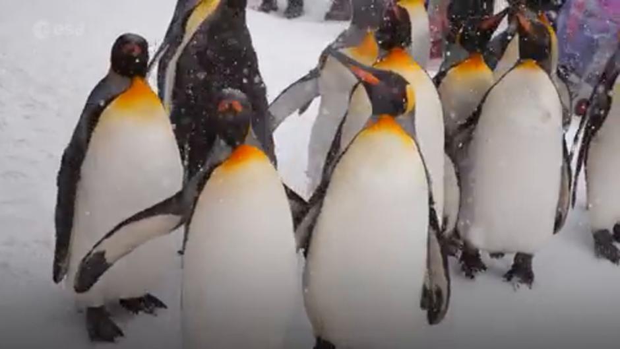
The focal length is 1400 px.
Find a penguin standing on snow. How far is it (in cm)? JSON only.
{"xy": [117, 187], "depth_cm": 383.8}
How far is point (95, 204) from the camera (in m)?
3.852
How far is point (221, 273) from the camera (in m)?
3.513
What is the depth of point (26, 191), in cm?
457.9
